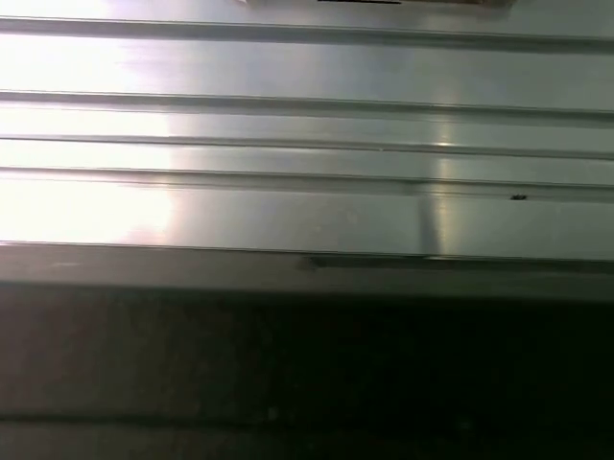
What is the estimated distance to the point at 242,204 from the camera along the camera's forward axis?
8.13 inches

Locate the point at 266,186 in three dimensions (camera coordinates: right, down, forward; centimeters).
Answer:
(-2.1, -2.6, 20.6)

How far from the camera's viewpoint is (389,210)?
0.209 metres

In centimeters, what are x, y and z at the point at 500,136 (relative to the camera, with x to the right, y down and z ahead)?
(10.4, -5.2, 20.2)

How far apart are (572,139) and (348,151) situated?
0.396 ft

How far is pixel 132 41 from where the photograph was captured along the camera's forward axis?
0.200m

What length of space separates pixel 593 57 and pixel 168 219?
243mm

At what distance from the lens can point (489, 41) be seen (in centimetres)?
20.2

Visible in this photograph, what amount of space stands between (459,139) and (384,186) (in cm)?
4.6

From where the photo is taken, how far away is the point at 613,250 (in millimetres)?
209

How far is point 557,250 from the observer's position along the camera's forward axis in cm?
21.0

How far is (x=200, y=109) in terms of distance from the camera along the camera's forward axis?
0.202 metres

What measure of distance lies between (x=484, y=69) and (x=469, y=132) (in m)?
0.034

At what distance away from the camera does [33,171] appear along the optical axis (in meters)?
0.202

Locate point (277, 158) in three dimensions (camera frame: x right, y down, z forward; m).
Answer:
(-0.014, -0.040, 0.203)

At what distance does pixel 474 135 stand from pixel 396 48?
62 mm

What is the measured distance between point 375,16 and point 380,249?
4.92 inches

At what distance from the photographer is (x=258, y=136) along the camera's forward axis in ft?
0.663
